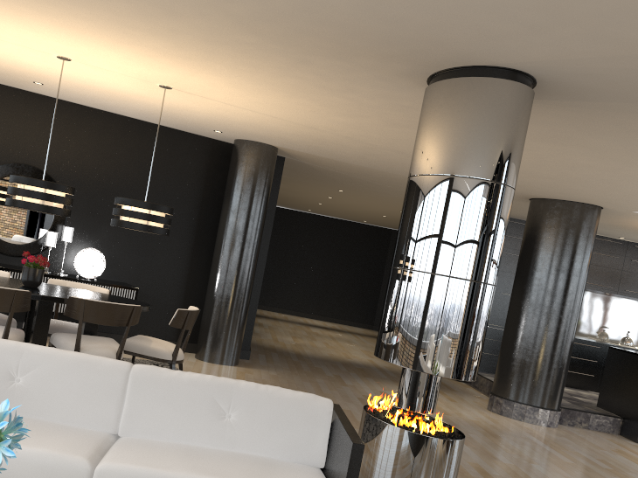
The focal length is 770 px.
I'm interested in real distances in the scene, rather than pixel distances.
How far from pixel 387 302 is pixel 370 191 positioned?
25.2 feet

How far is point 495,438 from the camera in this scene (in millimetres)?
7853

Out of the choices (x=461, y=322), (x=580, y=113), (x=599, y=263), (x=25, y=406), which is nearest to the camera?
(x=25, y=406)

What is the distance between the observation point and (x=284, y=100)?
668 cm

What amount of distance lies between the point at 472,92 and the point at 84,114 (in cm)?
576

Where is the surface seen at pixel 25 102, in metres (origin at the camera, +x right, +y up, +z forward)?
(-3.30, 1.53, 8.78)

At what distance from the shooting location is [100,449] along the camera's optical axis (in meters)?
3.11

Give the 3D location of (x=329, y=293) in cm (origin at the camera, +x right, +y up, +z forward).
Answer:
(27, -144, 2039)

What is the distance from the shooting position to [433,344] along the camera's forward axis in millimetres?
4566

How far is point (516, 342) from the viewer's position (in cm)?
955

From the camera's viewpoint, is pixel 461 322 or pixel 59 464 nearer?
pixel 59 464

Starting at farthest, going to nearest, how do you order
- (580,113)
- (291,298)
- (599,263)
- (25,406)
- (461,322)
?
1. (291,298)
2. (599,263)
3. (580,113)
4. (461,322)
5. (25,406)

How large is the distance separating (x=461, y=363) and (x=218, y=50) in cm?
270

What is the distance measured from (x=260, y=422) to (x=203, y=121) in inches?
221

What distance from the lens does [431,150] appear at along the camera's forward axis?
15.8ft

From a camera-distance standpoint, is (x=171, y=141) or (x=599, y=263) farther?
(x=599, y=263)

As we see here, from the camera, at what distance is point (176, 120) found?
890 cm

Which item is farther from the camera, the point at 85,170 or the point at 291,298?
the point at 291,298

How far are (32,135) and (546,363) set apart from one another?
660 cm

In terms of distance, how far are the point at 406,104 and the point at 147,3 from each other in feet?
7.13

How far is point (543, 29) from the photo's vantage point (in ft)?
12.7

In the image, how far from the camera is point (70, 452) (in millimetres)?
2924

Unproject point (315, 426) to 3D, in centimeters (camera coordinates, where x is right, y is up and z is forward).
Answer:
(-2, -87, 354)
